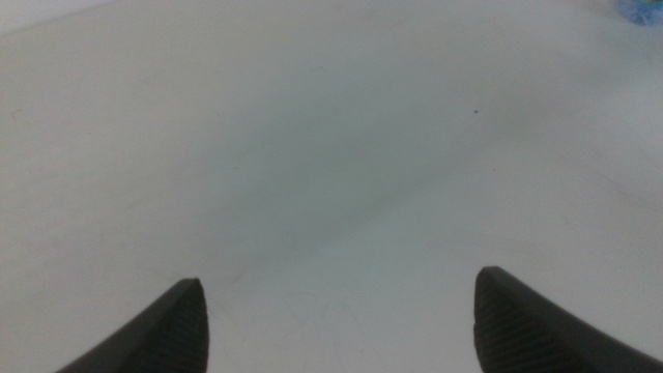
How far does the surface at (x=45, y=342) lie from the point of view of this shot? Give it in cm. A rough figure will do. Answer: 31
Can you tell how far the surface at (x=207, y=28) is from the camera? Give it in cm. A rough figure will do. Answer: 54
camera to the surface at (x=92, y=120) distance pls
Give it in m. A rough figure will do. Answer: 0.44
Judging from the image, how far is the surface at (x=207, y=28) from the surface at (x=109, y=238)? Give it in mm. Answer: 287
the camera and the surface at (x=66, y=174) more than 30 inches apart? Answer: No
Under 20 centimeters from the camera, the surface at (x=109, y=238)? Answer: No
